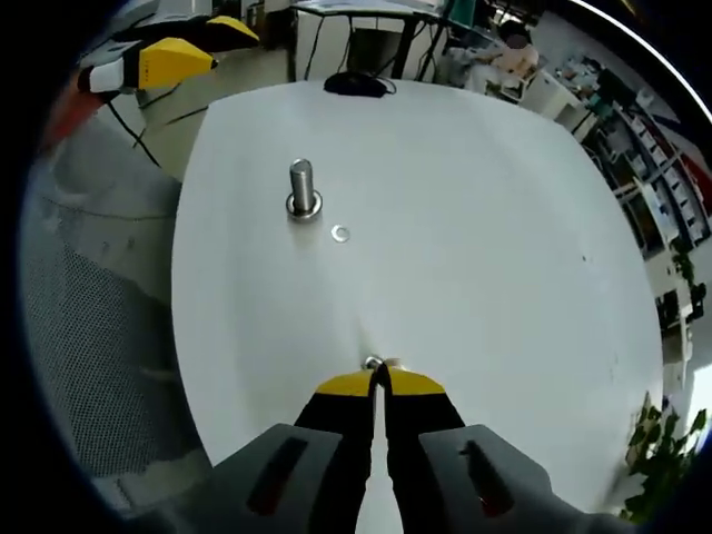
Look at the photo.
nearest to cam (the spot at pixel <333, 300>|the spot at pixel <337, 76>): spot at pixel <333, 300>
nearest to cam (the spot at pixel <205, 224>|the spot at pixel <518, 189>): spot at pixel <205, 224>
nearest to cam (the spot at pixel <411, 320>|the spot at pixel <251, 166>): spot at pixel <411, 320>
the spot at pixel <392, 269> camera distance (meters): 0.221
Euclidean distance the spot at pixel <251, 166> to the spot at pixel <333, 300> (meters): 0.196
